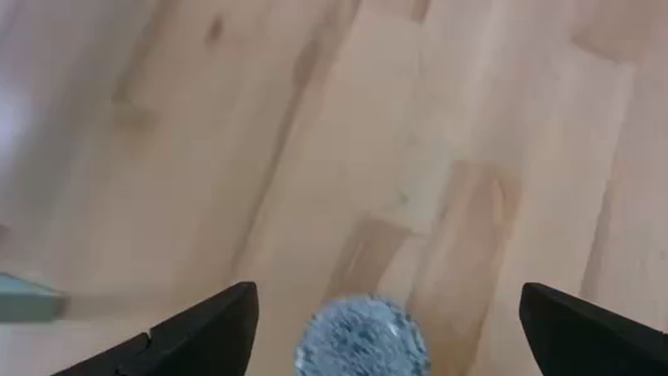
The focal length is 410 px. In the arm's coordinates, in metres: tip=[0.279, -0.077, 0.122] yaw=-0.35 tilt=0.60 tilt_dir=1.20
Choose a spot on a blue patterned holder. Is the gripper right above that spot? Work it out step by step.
Blue patterned holder: at (363, 366)
Where the gripper would land: (374, 314)
Offset right in the image ≈ -0.005 m
Offset up in the image ≈ -0.023 m
Image right, in the arm's axes = (cos(yaw), sin(yaw)) = (cos(-0.35), sin(-0.35)) = (0.939, -0.343)
Image up, in the arm's axes = (-sin(yaw), cos(yaw)) = (0.343, 0.939)
Move = offset right × image right + offset up × image up = -0.005 × (0.939, -0.343) + (-0.023) × (0.343, 0.939) = (-0.013, -0.020) m
Goal = tip + move = (0.279, -0.077) + (-0.013, -0.020) = (0.266, -0.097) m
Length of the move = √((-0.013)² + (-0.020)²) = 0.024 m
Lined up (within 0.02 m)? 0.024 ≥ 0.02, so no
